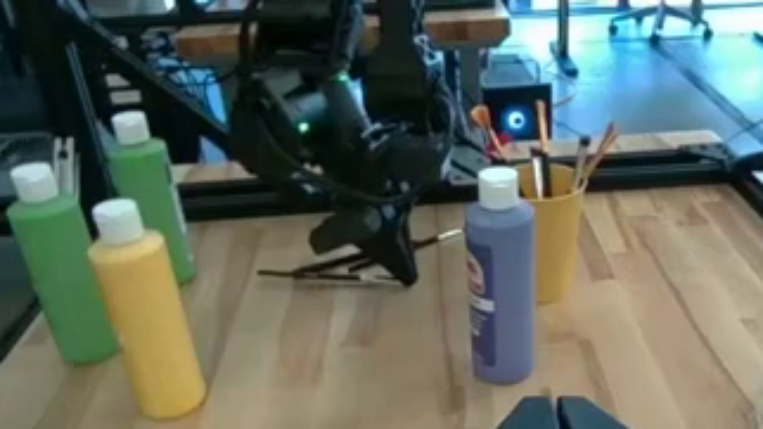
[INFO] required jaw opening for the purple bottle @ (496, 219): 5 cm
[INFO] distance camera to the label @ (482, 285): 56 cm
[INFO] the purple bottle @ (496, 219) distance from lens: 53 cm
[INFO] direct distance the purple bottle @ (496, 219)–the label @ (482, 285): 5 cm
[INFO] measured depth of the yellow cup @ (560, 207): 64 cm
